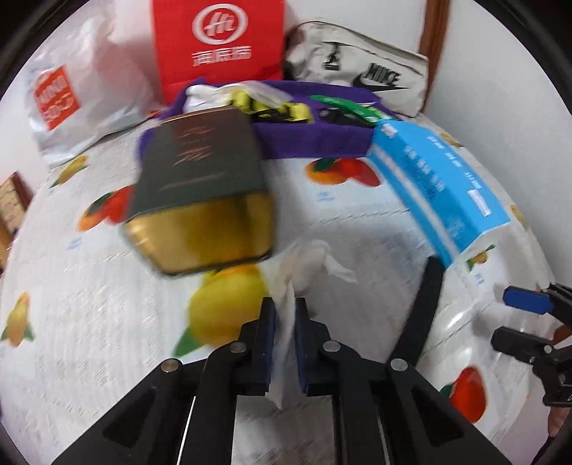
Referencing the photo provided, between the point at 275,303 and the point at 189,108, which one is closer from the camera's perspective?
the point at 275,303

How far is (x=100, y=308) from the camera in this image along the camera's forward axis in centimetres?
11.4

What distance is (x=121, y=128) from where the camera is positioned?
0.251 m

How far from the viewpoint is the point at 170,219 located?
0.093m

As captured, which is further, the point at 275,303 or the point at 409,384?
the point at 275,303

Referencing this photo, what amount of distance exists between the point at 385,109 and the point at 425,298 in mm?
310

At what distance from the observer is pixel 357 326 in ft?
0.407

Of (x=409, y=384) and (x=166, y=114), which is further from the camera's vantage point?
(x=166, y=114)

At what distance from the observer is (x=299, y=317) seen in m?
0.101

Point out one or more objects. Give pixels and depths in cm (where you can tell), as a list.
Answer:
- desk [89, 304]
- dark green tin [200, 186]: 9.5 cm

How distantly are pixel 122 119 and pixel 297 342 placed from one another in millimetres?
391

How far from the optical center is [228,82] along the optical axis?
0.987ft

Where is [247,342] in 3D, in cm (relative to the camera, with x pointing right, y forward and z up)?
(-1.4, 8.3, -3.8)

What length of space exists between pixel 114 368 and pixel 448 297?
0.247m

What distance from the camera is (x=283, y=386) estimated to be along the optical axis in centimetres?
10.2

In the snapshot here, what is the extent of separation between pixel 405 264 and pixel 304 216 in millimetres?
90

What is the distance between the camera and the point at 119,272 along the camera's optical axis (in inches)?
5.21

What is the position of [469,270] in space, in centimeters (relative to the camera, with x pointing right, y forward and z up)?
(17.7, 15.1, -2.1)
